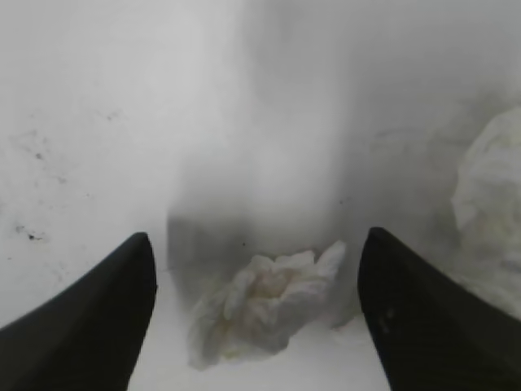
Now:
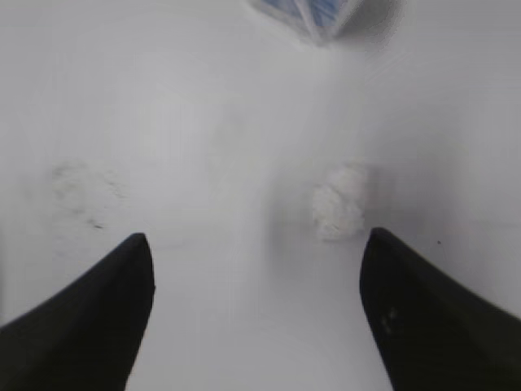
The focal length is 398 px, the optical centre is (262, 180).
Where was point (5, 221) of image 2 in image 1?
out of view
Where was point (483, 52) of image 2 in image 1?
out of view
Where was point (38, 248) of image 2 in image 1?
out of view
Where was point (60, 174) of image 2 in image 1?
out of view
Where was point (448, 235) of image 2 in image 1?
out of view
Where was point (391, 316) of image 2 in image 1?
on the gripper
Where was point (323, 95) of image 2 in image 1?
out of view
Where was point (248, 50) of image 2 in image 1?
out of view
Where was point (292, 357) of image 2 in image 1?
out of view
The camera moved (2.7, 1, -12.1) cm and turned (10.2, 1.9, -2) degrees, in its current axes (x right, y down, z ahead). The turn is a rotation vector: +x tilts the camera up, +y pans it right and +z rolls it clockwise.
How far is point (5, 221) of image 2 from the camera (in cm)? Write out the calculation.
Same point in image 1: out of view, so can't triangulate
Estimated depth ≈ 24.0 cm
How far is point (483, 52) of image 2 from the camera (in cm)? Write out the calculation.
Same point in image 1: out of view, so can't triangulate
Estimated depth ≈ 22.9 cm
